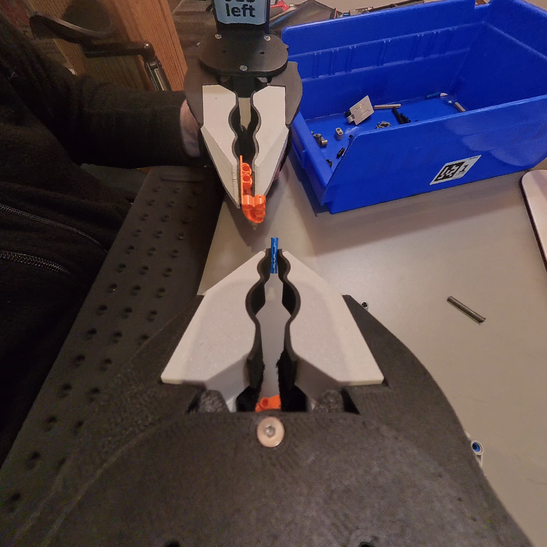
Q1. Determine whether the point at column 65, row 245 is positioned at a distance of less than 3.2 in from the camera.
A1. No.

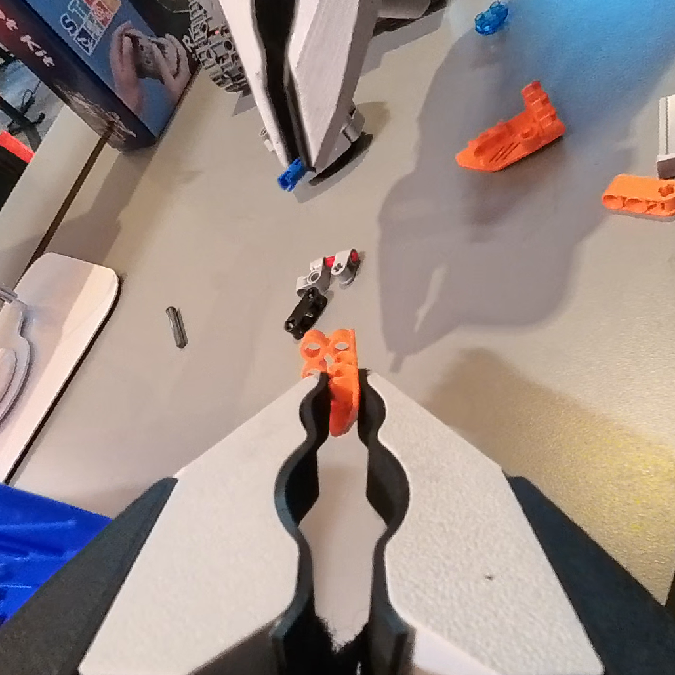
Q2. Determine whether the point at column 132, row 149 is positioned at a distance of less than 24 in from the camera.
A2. Yes.

